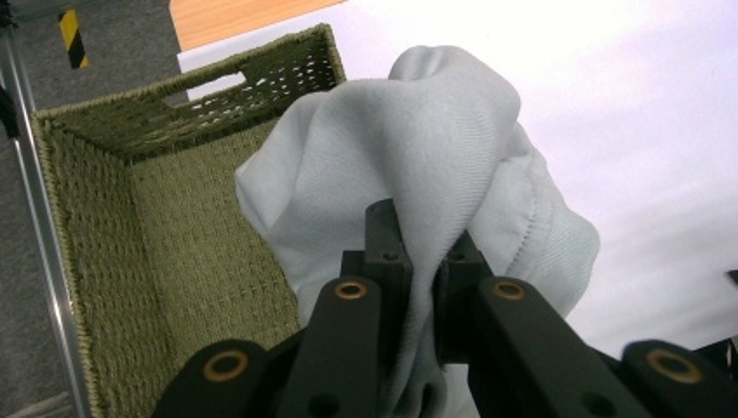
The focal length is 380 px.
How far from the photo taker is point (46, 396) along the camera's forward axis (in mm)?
1027

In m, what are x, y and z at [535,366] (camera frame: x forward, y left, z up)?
(0.054, -0.024, -0.023)

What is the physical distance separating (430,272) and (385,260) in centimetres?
1.1

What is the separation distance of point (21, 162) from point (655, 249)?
147.2 cm

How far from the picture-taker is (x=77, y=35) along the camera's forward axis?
1130mm

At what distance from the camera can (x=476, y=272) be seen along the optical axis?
0.08 metres

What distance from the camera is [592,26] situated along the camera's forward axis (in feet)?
1.44

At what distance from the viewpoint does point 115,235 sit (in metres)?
0.36

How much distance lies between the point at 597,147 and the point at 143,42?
1.25m

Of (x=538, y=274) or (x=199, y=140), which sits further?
(x=199, y=140)

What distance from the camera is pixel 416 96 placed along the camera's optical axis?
0.09 m

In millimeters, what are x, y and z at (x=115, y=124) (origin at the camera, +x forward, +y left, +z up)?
(354, 239, 80)

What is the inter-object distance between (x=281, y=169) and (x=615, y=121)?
0.43 m

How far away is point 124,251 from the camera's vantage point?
365 mm

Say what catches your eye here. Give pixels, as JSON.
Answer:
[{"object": "slot handle", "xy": [213, 84]}]

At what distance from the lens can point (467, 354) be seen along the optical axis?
83 mm

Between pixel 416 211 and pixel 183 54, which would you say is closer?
pixel 416 211

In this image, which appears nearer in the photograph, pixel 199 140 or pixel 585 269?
pixel 585 269
